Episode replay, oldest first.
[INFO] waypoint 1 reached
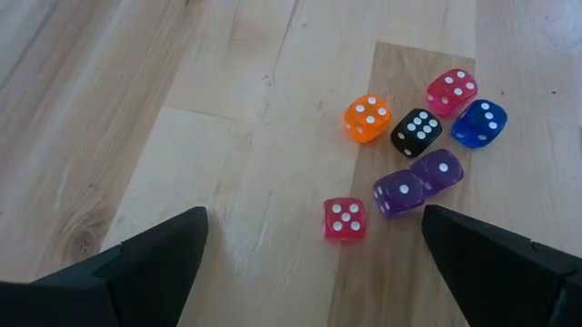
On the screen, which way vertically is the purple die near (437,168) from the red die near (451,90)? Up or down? down
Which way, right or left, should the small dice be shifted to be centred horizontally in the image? left
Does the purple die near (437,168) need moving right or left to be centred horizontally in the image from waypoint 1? left
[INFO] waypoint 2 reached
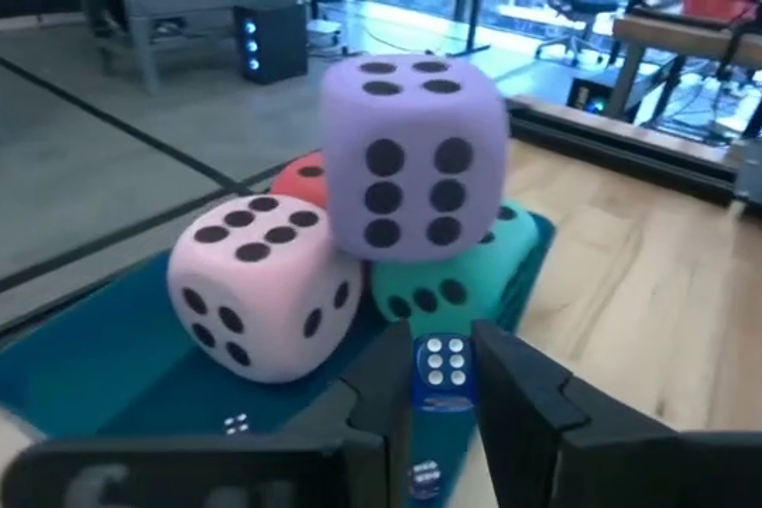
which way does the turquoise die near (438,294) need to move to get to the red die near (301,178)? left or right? left
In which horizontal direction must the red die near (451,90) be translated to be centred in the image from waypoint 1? left
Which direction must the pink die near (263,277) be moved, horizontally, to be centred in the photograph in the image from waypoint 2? right
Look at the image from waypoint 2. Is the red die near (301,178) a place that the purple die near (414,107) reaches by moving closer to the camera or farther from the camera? farther
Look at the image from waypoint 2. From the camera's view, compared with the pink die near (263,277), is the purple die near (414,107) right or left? right
